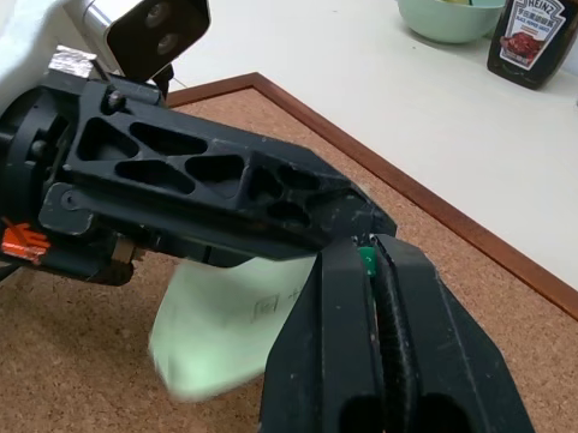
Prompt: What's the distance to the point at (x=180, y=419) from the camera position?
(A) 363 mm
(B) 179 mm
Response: (B) 179 mm

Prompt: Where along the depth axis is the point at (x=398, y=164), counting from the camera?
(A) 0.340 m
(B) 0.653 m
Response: (A) 0.340 m

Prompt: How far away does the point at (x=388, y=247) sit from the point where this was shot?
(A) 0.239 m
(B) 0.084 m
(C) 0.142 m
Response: (B) 0.084 m

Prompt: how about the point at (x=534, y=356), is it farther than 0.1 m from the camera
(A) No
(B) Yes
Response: (B) Yes

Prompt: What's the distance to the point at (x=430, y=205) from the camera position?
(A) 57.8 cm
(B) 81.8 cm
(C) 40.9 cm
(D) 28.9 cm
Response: (D) 28.9 cm

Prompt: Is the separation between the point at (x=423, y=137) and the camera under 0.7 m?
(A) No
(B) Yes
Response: (B) Yes

